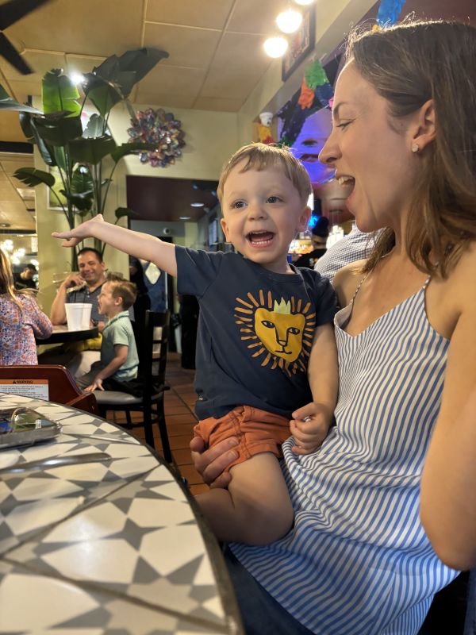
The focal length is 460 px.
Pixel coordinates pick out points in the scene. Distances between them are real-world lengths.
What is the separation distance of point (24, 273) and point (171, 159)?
177 inches

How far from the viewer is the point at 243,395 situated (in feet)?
3.44

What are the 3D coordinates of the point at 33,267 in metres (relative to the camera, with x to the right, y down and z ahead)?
(-4.47, -1.08, 10.02)

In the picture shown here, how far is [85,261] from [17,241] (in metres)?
13.2

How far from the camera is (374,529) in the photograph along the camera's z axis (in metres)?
0.68

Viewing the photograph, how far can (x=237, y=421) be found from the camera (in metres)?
1.02

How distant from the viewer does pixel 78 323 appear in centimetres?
286

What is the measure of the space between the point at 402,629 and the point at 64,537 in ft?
1.84

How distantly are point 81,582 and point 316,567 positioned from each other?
1.65 ft

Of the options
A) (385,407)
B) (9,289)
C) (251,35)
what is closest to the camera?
(385,407)

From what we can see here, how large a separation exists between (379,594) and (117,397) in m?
2.37

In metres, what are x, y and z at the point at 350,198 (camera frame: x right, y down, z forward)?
(0.23, -0.24, 0.94)

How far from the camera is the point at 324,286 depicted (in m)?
1.22

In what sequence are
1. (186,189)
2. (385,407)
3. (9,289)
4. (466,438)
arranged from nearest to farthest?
(466,438), (385,407), (9,289), (186,189)

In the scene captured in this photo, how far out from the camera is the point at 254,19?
159 inches

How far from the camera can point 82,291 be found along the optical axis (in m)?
4.18

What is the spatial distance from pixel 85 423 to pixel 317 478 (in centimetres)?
40

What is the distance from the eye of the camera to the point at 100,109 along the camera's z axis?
458 centimetres

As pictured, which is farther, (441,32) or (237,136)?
(237,136)

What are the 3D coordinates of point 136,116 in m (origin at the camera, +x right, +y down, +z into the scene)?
(-1.27, -2.53, 5.76)

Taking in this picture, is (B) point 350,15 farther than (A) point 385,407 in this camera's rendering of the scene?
Yes

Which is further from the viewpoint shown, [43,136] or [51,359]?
[43,136]

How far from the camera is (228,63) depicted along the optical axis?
4785 millimetres
